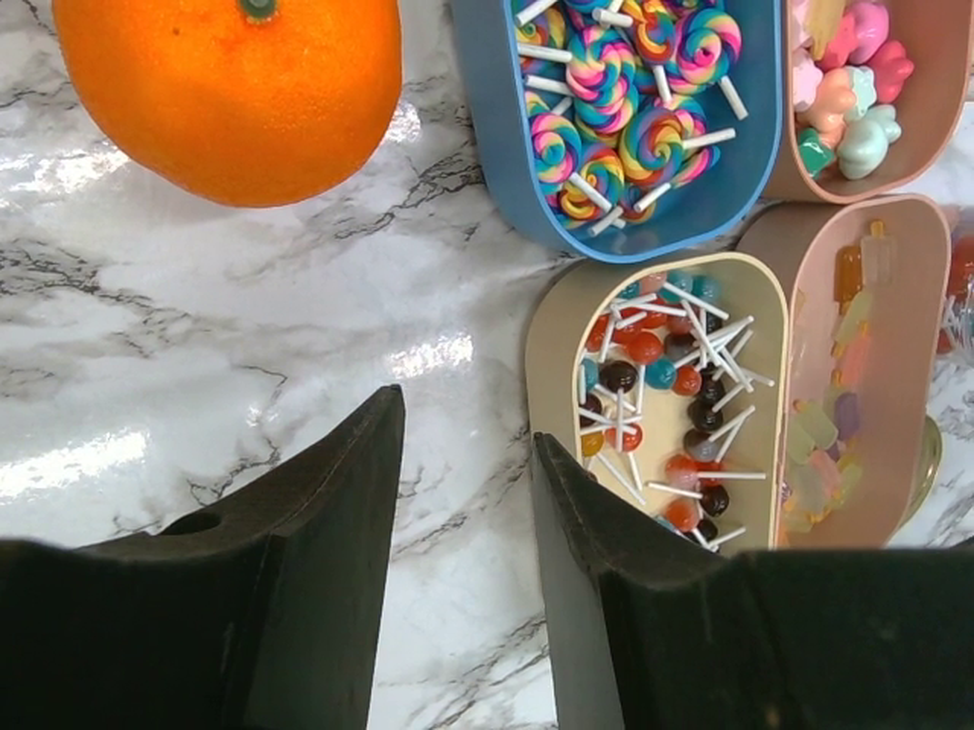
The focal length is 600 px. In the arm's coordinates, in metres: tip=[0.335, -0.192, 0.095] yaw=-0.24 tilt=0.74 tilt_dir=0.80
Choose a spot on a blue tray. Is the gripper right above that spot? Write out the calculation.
Blue tray: at (697, 212)
Going straight down, the gripper lands at: (383, 375)
Offset right in the picture ≈ 0.114 m
Offset up in the picture ≈ 0.058 m
Picture right, in the arm's axes = (cos(yaw), sin(yaw)) = (cos(-0.24), sin(-0.24)) = (0.971, -0.238)
Picture up, in the arm's axes = (-sin(yaw), cos(yaw)) = (0.238, 0.971)
Move = offset right × picture right + offset up × picture up = 0.114 × (0.971, -0.238) + 0.058 × (0.238, 0.971) = (0.124, 0.029) m
Target = tip + move = (0.335, -0.192) + (0.124, 0.029) = (0.459, -0.163) m
Length of the move = √(0.124² + 0.029²) = 0.127 m
Lined up (within 0.02 m)? 0.127 ≥ 0.02, so no
